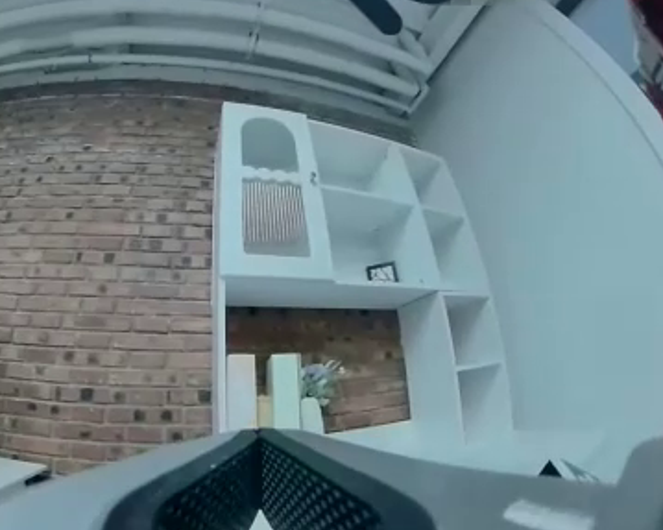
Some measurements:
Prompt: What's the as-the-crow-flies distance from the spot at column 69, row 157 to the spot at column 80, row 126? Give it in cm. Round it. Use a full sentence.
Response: The distance separating the spot at column 69, row 157 and the spot at column 80, row 126 is roughly 21 centimetres.

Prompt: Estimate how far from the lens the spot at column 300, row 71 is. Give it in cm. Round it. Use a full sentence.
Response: The distance from the camera to the spot at column 300, row 71 is 141 centimetres.

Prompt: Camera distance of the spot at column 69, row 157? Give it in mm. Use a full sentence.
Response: From where the picture was taken, the spot at column 69, row 157 is about 802 millimetres away.

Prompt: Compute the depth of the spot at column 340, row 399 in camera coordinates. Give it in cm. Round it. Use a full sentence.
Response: The estimated depth of the spot at column 340, row 399 from the camera is 95 centimetres.

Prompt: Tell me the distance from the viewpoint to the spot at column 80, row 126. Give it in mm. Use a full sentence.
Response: The distance between the lens and the spot at column 80, row 126 is 877 millimetres.

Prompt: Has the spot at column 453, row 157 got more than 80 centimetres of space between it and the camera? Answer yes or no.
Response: yes

